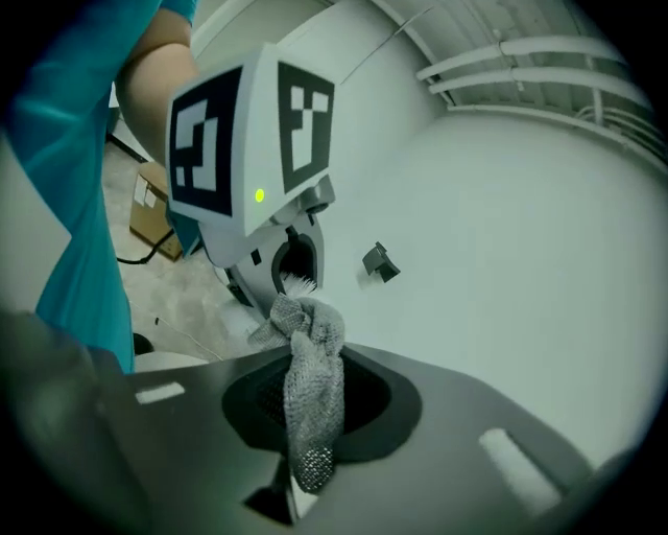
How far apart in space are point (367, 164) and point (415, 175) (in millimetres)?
584

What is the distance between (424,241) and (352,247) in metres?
0.50

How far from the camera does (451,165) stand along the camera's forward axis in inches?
29.96

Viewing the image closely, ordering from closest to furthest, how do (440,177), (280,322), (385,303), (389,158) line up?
(280,322), (385,303), (440,177), (389,158)

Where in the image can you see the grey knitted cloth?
(314,381)

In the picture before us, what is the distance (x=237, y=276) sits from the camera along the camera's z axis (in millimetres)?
102

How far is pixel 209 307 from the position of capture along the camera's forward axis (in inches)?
36.58

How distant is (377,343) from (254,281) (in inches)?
26.07

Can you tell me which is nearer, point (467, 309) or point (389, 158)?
point (467, 309)

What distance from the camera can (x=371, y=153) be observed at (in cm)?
131.3

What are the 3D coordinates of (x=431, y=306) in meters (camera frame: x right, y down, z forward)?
(0.386, 0.167, 0.538)

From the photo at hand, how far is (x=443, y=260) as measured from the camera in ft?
1.92

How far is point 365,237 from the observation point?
1.04 m

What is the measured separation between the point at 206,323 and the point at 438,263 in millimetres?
1382

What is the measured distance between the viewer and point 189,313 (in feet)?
2.62

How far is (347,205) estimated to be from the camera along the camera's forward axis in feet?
4.84

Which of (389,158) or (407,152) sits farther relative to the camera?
(389,158)

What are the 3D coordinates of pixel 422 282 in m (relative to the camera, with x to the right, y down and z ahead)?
(0.386, 0.082, 0.615)
